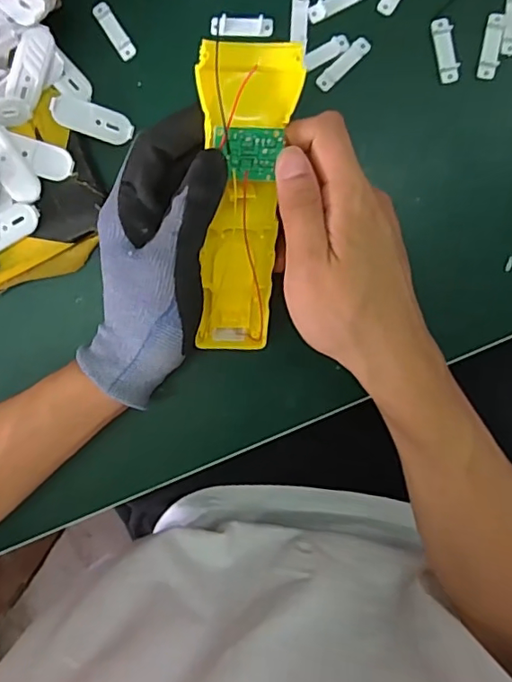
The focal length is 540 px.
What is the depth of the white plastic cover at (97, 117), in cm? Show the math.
Opposite edges: (49, 105), (133, 136)
True size ≈ 5.4 cm
Size in the image = √((133 − 49)² + (136 − 105)²) = 90 px
Distance from the camera = focal length × true size ÷ size in the image = 540 × 5.4 ÷ 90 = 32.4 cm
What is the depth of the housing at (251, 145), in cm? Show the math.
Opposite edges: (251, 43), (238, 349)
True size ≈ 16.5 cm
Size in the image = √((251 − 238)² + (349 − 43)²) = 306 px
Distance from the camera = focal length × true size ÷ size in the image = 540 × 16.5 ÷ 306 = 29.1 cm
